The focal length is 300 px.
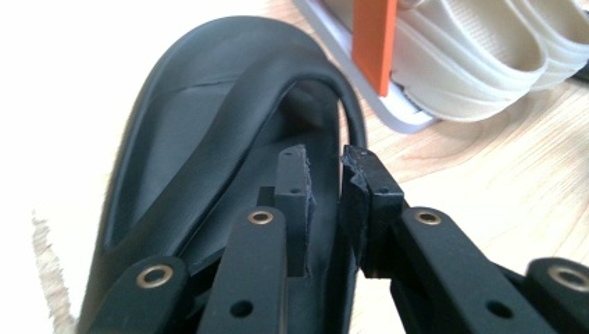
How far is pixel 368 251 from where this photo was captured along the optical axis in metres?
0.08

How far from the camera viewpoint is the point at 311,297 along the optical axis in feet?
0.48

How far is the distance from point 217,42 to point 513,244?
0.794ft

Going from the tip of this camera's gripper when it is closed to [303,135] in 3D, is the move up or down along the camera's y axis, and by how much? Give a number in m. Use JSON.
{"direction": "up", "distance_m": 0.022}

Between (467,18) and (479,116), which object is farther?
(467,18)

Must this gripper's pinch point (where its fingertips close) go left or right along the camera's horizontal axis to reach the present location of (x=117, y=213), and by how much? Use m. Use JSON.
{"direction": "left", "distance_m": 0.088}

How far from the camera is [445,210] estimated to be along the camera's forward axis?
201 mm

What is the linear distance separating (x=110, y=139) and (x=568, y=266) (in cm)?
18.4

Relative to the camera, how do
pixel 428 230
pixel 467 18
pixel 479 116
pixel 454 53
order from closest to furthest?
pixel 428 230
pixel 454 53
pixel 479 116
pixel 467 18

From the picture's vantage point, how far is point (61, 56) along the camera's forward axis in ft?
0.56

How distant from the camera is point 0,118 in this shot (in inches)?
5.81

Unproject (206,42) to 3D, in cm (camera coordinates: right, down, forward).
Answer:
(-5.7, -8.0, 19.4)

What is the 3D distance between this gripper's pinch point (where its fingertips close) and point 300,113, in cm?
8.8

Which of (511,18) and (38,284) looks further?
(511,18)

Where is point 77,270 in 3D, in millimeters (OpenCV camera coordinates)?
(-94, 45, 129)

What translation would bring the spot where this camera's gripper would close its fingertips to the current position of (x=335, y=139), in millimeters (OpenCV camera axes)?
(16, -19, 82)

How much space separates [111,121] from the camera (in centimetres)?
16.3

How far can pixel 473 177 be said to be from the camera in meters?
0.22

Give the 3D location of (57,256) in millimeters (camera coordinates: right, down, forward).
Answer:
(-102, 39, 129)

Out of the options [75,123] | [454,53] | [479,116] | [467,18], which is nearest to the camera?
[75,123]

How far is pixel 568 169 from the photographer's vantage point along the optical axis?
26.2 cm

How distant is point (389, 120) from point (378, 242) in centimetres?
15.3

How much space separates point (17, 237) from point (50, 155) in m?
0.04

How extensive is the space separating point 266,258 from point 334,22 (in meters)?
0.22

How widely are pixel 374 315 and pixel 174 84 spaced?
17.2cm

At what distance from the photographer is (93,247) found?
0.14m

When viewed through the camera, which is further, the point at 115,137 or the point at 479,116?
the point at 479,116
